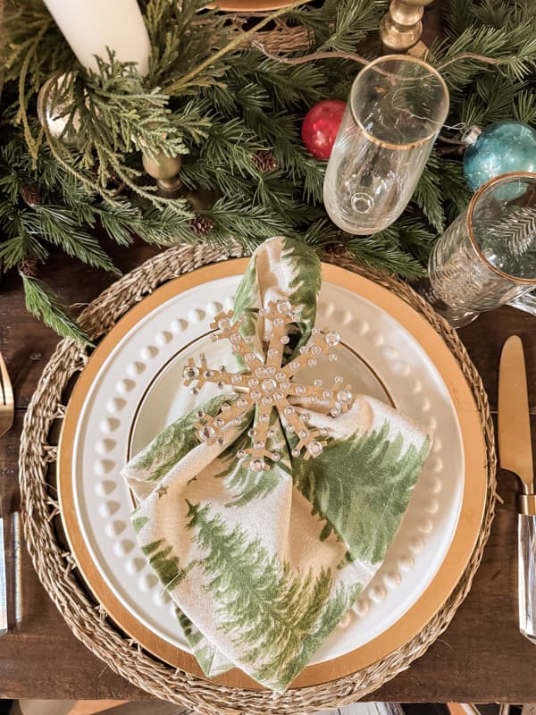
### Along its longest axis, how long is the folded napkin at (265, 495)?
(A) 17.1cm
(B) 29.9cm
(B)

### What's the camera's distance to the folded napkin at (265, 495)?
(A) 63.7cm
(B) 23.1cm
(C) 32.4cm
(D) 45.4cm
(A)

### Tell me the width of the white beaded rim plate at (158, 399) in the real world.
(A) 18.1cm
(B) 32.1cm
(B)

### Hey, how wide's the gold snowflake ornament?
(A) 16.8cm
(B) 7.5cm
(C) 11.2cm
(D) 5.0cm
(C)

